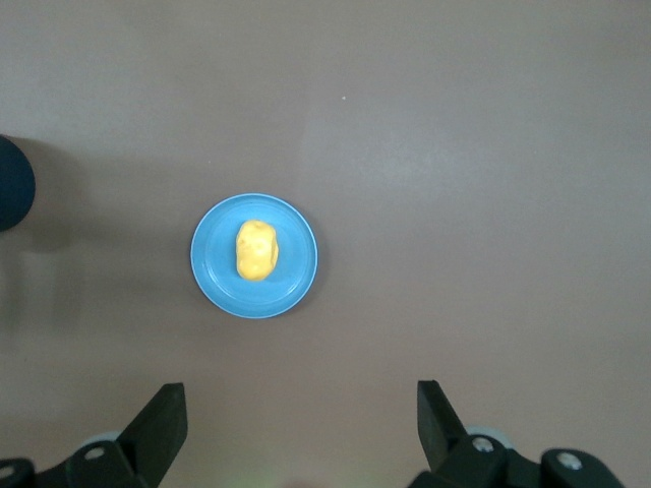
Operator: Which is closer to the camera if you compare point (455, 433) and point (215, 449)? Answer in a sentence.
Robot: In the comparison between point (455, 433) and point (215, 449), the closer to the camera is point (455, 433).
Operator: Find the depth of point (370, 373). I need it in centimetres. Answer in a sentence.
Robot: Measured from the camera, point (370, 373) is 66.6cm away.
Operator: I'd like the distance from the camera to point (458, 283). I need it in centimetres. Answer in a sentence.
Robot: The camera sees point (458, 283) at a depth of 64.5cm.
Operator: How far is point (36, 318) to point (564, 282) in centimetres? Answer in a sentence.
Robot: The vector from point (36, 318) to point (564, 282) has a length of 88.0cm.
